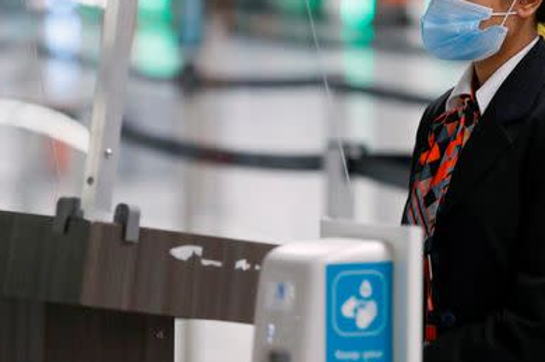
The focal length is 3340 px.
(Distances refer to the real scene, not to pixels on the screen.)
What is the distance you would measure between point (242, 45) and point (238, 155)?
2177cm

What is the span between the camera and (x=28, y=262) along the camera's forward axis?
4.32 meters

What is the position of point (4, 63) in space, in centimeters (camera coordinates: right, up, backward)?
(-45, 20, -560)

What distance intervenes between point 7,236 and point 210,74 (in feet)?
29.0

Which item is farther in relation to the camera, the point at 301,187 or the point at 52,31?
the point at 301,187

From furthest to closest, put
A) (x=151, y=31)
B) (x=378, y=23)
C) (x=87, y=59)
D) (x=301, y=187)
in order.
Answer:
(x=378, y=23) > (x=301, y=187) > (x=151, y=31) > (x=87, y=59)

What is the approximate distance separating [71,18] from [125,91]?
644 millimetres

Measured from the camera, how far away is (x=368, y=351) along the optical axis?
3.84m

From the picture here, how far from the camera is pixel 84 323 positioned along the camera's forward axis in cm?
449

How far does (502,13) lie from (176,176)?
783 cm

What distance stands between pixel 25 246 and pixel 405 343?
70 cm

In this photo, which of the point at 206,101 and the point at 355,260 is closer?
the point at 355,260

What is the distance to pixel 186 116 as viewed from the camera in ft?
39.5

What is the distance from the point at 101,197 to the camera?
169 inches

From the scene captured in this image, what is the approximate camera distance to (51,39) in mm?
5296

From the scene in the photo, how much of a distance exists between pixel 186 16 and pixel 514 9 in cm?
680

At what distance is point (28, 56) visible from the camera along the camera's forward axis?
5.16 meters

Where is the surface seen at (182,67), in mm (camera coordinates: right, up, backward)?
(-287, 360, -10620)

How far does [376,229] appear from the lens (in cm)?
385

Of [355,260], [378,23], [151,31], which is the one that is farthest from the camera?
[378,23]

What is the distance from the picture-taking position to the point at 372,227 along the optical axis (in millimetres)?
3846

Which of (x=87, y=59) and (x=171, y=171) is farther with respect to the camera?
(x=171, y=171)

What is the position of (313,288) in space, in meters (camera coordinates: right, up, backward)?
(0.05, -0.12, -3.76)
